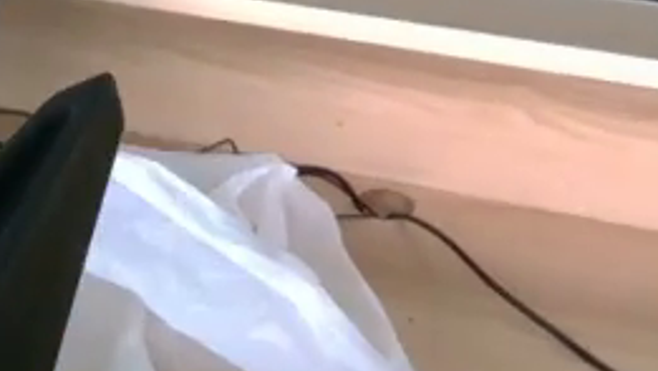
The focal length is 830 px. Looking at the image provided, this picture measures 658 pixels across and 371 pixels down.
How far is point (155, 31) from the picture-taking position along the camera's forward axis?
588mm

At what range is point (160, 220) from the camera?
27.1 centimetres

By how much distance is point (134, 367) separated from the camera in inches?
14.55

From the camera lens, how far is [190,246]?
274 mm
